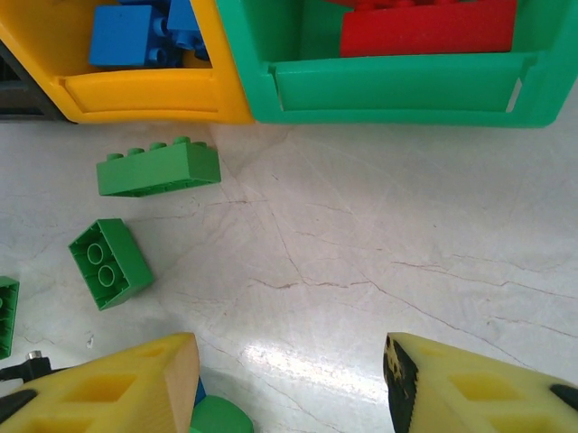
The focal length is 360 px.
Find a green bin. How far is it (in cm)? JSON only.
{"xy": [398, 87], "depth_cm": 13.8}
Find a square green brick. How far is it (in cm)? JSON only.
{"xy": [111, 263], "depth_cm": 21.9}
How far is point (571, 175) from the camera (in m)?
0.152
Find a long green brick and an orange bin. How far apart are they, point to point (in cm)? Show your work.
Long green brick: at (158, 169), depth ≈ 18.9 cm
Orange bin: at (144, 89), depth ≈ 17.7 cm
Gap across the image ≈ 3.9 cm
Depth gap = 18.9 - 17.7 = 1.2 cm
Distance = √(gap across the image² + depth gap²) = √(3.9² + 1.2²) = 4.1 cm
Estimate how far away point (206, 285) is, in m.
0.218
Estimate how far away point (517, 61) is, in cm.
12.0
